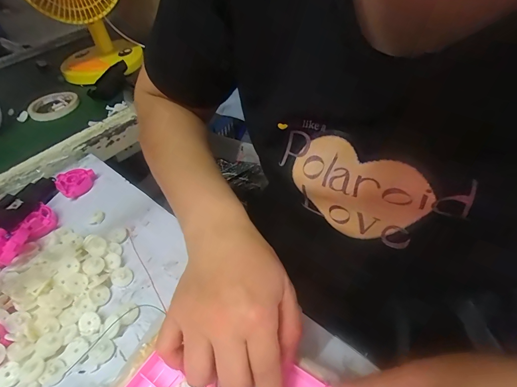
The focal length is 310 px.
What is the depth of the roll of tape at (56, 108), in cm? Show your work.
Endpoints: (28, 115), (79, 98)
Real size ≈ 11.0 cm
Size in the image = sqrt((79 - 28)^2 + (115 - 98)^2) = 54 px
Distance = focal length * real size / size in the image = 310 * 11.0 / 54 = 63.1 cm
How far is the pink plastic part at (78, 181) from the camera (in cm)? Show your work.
Endpoints: (54, 180), (95, 180)
Real size ≈ 6.1 cm
Size in the image = 95 - 54 = 41 px
Distance = focal length * real size / size in the image = 310 * 6.1 / 41 = 46.1 cm
